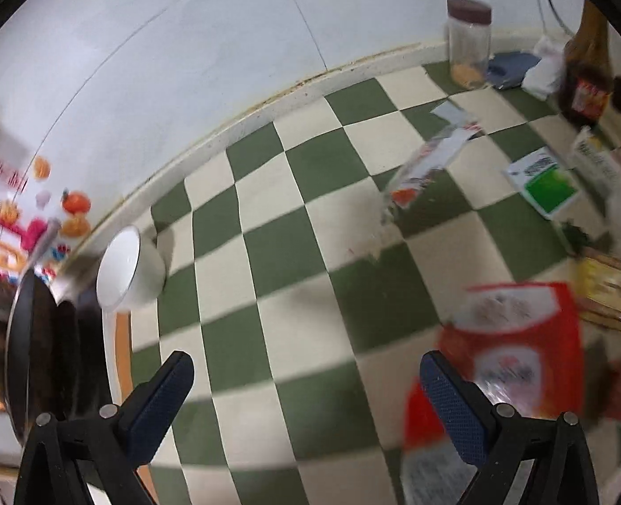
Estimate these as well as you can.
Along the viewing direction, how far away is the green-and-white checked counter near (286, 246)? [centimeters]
28.1 cm
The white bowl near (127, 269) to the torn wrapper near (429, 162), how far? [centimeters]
40.9 cm
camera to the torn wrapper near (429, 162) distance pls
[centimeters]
26.1 cm
